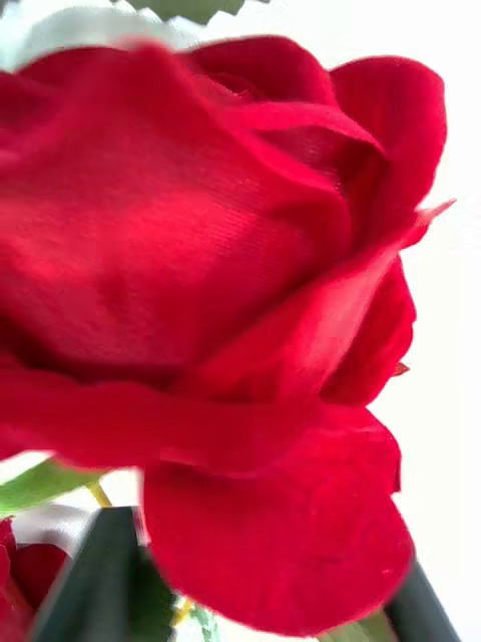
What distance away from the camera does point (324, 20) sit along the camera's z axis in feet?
0.260

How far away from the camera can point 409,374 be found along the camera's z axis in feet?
0.333

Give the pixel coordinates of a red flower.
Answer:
[210, 301]

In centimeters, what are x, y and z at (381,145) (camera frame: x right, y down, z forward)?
(3.3, -4.0, 8.9)

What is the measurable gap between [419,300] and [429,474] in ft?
0.169

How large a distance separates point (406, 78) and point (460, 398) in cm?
7.8

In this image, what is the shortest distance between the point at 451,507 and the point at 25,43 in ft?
0.525

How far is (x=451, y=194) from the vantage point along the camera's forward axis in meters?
0.088

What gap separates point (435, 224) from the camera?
0.090 m

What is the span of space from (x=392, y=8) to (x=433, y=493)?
0.119 meters

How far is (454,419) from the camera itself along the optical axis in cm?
10.4

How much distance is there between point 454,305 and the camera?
0.095 metres

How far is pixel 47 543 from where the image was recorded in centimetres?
12.9

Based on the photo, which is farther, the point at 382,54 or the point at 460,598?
the point at 460,598

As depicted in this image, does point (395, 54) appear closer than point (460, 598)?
Yes

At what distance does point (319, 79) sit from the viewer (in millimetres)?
86

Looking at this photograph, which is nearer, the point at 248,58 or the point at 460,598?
the point at 248,58

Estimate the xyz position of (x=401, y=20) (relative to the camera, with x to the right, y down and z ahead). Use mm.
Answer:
(33, -61, 79)
